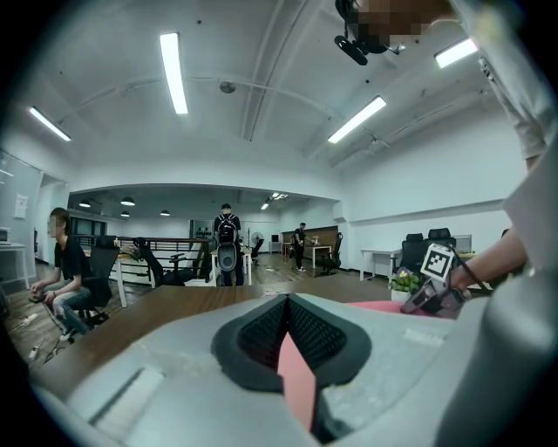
Input: For this image, determine the depth of pixel 227,115. Answer in metres. Digits only.
Output: 2.04
Input: Which is closer to where the photo was taken from, pixel 220,139 or pixel 219,205?
Output: pixel 220,139
Input: please estimate depth for pixel 244,123
Answer in metres. Digits only.
Output: 2.20
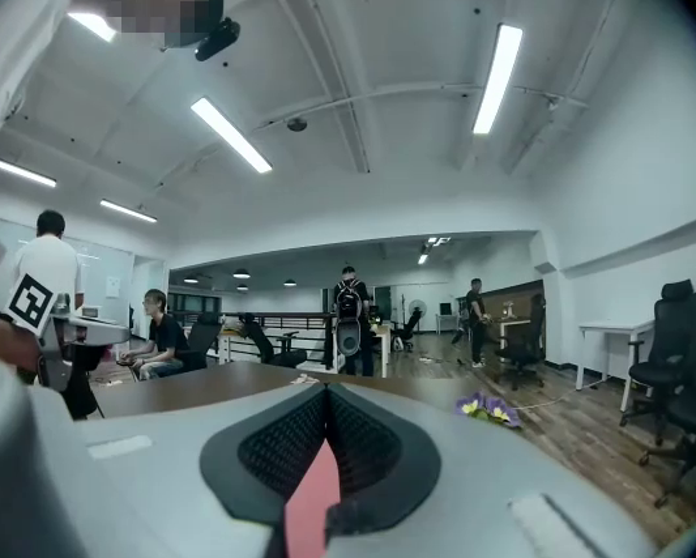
Input: For this image, determine the depth of pixel 191,148. Answer in metres. Digits only.
Output: 2.24
Input: Which is closer to where the photo was taken from, pixel 504,276 or pixel 353,336?
Output: pixel 353,336
Input: please estimate depth for pixel 196,393
Answer in metres. Digits only.
Output: 0.50
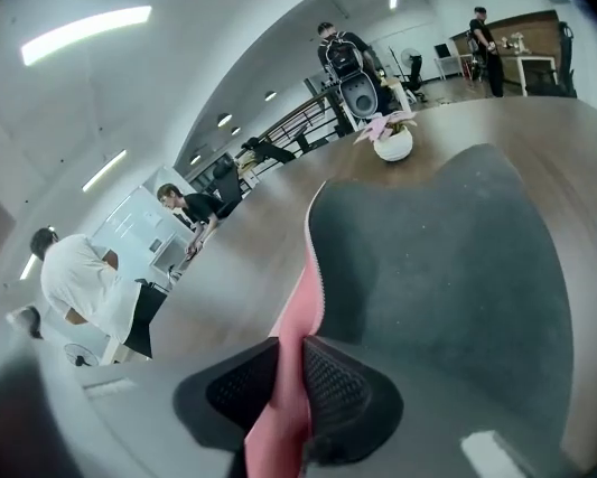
Input: For this image, determine the depth of pixel 162,156. Answer in metres. Digits only.
Output: 3.75
Input: Which is closer to where the photo was taken from, pixel 259,263 or pixel 151,158?
Output: pixel 259,263
Input: please estimate depth for pixel 232,234
Answer in metres. Digits only.
Output: 0.47
